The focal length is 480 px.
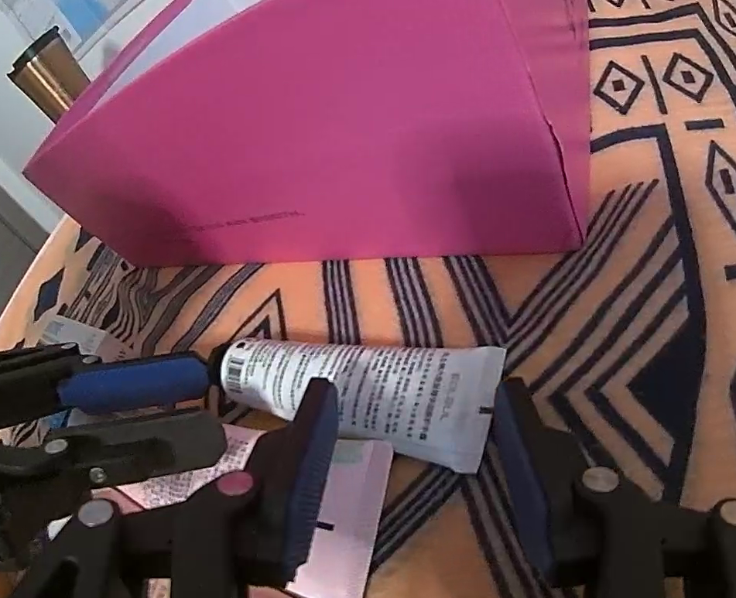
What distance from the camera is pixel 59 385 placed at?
0.497ft

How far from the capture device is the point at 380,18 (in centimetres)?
9.0

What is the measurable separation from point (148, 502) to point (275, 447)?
0.09 meters

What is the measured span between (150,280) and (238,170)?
0.505 feet

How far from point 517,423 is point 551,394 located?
0.095ft

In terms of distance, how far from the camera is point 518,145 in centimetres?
11.1

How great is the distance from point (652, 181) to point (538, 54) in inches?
2.75

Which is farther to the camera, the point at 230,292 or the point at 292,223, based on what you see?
the point at 230,292

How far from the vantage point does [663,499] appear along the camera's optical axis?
0.09 metres

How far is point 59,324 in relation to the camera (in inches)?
10.27

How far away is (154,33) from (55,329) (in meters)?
0.23

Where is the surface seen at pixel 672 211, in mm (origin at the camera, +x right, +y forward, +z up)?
(95, 126, 27)

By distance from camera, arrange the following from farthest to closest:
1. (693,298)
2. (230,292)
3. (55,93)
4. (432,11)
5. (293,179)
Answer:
(55,93) > (230,292) > (293,179) > (693,298) > (432,11)

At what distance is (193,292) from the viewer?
24.2 cm

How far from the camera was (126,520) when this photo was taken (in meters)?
0.07

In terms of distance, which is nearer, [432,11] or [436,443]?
[432,11]

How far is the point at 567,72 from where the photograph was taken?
0.422 feet

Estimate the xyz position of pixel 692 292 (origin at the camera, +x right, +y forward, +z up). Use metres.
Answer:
(0.089, 0.110, 0.001)

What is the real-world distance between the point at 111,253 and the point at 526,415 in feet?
1.14

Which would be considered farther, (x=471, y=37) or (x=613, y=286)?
(x=613, y=286)

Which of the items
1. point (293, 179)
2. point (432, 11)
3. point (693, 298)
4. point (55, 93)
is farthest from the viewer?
point (55, 93)

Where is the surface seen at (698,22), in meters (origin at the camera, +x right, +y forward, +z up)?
(0.162, 0.165, 0.137)

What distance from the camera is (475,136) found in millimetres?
114
